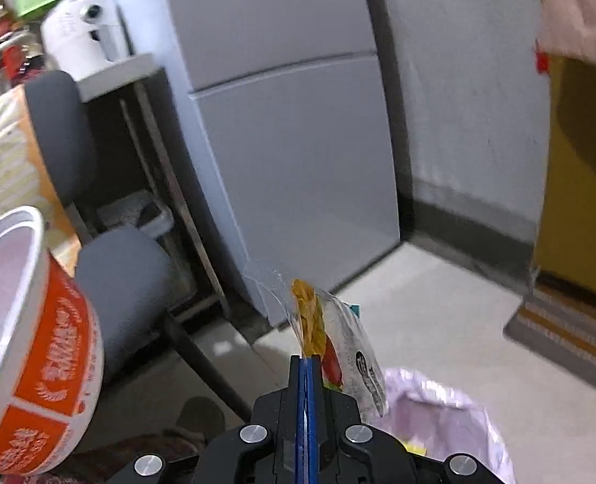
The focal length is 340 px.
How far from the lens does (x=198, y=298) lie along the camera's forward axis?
2.948 feet

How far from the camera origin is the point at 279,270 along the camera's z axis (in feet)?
2.616

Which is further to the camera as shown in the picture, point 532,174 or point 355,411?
point 532,174

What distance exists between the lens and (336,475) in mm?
63

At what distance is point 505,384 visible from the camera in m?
0.564

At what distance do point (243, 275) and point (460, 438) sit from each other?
2.080 feet

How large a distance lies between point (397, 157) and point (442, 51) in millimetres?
387

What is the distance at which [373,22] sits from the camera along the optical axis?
806 millimetres

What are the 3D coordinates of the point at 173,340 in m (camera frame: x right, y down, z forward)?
(-0.118, 0.091, 0.293)

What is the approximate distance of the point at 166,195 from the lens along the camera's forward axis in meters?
0.829

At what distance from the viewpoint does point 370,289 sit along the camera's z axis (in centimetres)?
91.7

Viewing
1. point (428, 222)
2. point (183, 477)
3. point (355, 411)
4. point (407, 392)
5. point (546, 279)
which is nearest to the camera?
point (183, 477)

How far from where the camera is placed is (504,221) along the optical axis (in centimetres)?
78.9

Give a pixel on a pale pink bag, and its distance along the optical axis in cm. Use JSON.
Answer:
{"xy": [457, 419], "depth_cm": 31.1}

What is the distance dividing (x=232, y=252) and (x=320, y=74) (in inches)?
18.45

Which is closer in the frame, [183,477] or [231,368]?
[183,477]

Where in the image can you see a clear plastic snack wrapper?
(337, 348)

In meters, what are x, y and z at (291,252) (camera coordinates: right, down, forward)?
(-0.015, 0.025, 0.800)

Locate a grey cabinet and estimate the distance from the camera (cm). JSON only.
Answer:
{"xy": [277, 103], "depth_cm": 65.1}

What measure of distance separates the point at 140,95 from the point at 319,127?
0.403 meters
